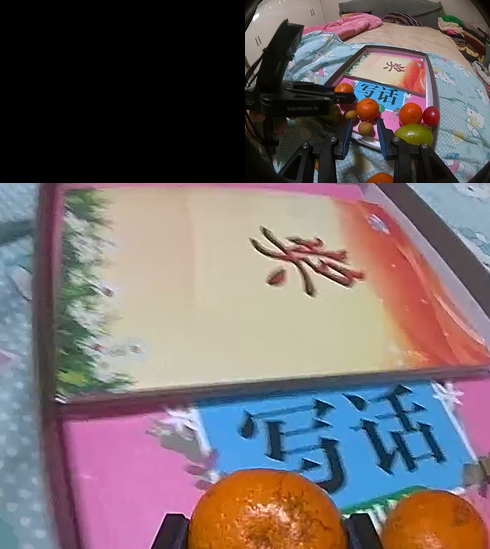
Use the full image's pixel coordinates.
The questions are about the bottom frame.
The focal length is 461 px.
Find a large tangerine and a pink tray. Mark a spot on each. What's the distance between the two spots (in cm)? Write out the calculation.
Large tangerine: pixel (266, 543), depth ≈ 10.1 cm
Pink tray: pixel (96, 468), depth ≈ 14.1 cm
Difference in the image plane ≈ 5.7 cm
Depth difference = 14.1 − 10.1 = 4.0 cm
Straight-line distance = √(difference in the image plane² + depth difference²) = √(5.7² + 4.0²) = 7.0 cm
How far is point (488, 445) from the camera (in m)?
0.196
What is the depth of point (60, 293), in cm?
16.6
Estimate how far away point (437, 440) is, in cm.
18.8
